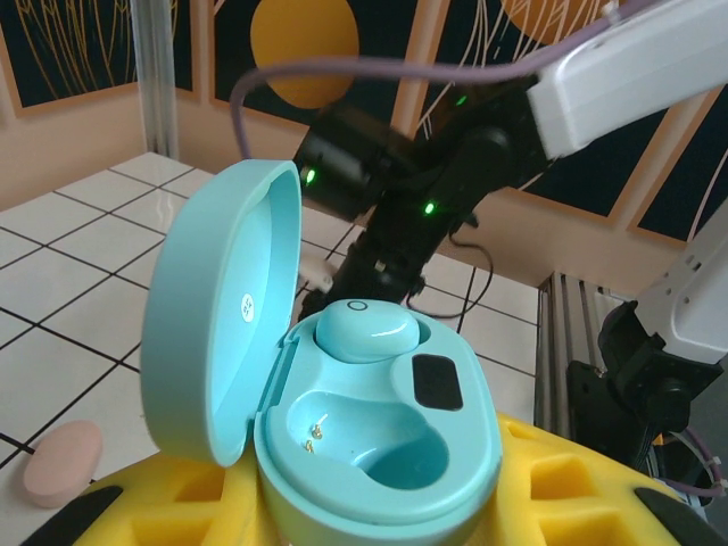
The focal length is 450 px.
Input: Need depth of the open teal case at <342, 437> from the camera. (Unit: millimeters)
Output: 75
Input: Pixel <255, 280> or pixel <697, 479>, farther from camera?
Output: pixel <697, 479>
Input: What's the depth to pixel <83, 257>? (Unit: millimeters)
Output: 537
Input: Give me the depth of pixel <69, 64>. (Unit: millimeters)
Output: 620
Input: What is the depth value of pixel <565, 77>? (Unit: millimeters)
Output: 253
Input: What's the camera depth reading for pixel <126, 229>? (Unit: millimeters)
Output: 599
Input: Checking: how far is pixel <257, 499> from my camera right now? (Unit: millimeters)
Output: 62
